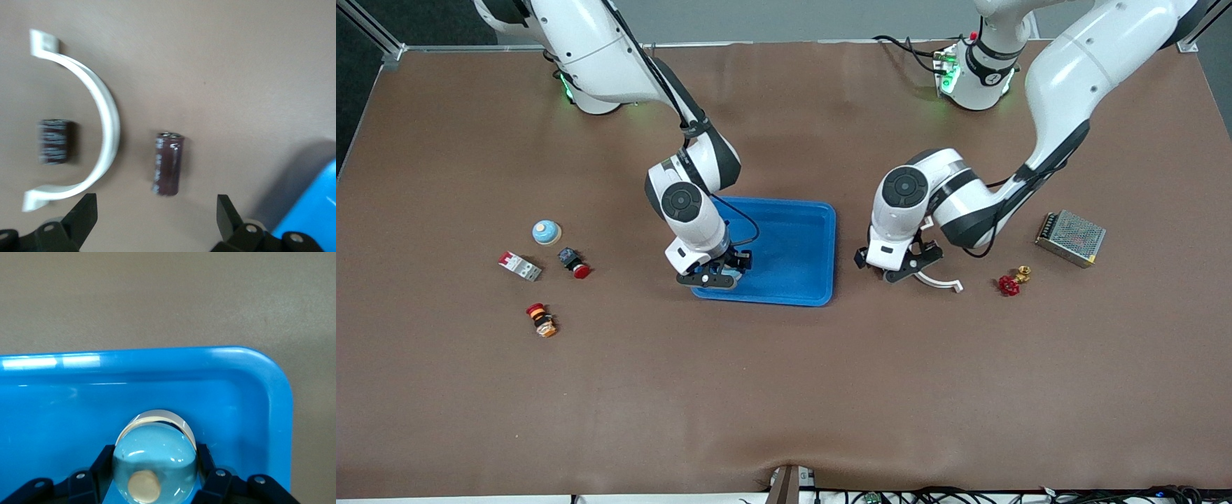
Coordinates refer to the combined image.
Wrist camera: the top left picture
Query: Up or down in my own frame, to aim at the dark brown capacitor at pixel (x=169, y=163)?
Result: up
Query: The dark brown capacitor at pixel (x=169, y=163) is how far from the camera? Say it as you would aloud.
Result: two hundred two millimetres
Query: Give me the side offset to the dark brown capacitor at pixel (x=169, y=163), measured from the fingertips. Say it as you would aloud.
Result: ten millimetres right
